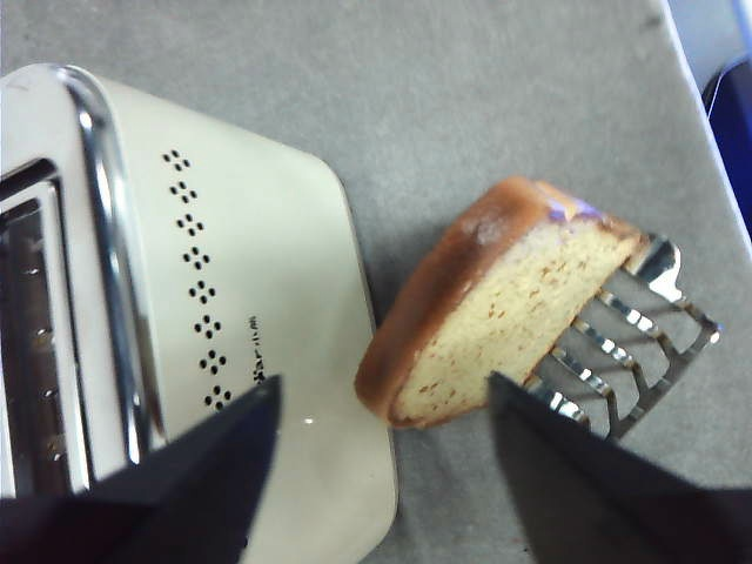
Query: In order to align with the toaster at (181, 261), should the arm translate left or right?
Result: Left
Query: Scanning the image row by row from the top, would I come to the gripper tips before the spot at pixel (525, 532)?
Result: Yes
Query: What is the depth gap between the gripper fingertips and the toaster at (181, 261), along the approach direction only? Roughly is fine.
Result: 3 inches
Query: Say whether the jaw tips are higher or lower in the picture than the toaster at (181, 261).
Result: Lower
